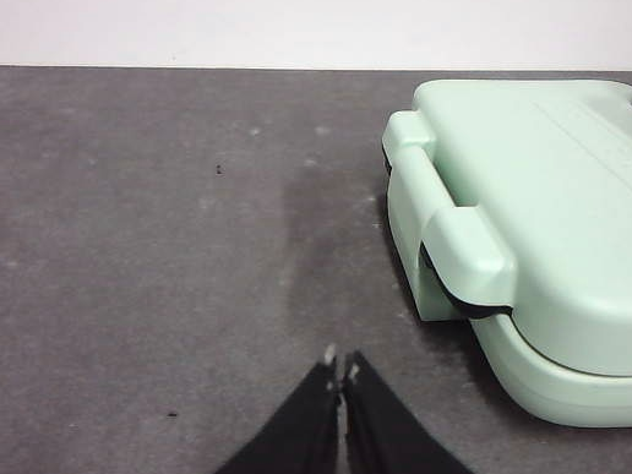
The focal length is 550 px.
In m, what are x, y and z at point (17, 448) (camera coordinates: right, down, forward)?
(-0.124, 0.089, 0.239)

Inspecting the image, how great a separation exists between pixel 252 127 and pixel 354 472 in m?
0.369

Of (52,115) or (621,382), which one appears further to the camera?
(52,115)

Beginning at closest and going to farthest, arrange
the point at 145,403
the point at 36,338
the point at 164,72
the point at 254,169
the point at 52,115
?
1. the point at 145,403
2. the point at 36,338
3. the point at 254,169
4. the point at 52,115
5. the point at 164,72

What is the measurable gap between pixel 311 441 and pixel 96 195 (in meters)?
0.374

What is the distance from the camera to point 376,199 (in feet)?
1.378

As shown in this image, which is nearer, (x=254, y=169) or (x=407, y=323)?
(x=407, y=323)

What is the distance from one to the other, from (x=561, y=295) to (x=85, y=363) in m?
0.221

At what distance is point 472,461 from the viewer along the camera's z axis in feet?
0.767

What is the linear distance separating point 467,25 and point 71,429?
24.76 inches

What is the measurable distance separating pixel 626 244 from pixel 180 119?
430mm

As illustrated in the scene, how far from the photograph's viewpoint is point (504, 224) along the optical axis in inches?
9.34

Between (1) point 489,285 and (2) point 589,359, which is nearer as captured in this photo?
(2) point 589,359

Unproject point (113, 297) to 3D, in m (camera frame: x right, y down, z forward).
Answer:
(-0.114, 0.034, 0.321)

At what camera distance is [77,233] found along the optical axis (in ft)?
1.229

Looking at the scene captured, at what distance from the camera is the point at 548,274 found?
207 mm

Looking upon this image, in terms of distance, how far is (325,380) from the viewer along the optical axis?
105 millimetres

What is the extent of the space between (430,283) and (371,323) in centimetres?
4.2

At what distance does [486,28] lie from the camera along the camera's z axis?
27.09 inches

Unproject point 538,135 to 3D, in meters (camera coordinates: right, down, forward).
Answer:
(0.125, -0.057, 0.308)

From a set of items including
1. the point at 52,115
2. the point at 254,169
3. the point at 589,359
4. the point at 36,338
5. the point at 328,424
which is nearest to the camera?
the point at 328,424

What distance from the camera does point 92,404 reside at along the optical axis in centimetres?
25.8

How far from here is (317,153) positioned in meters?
0.486
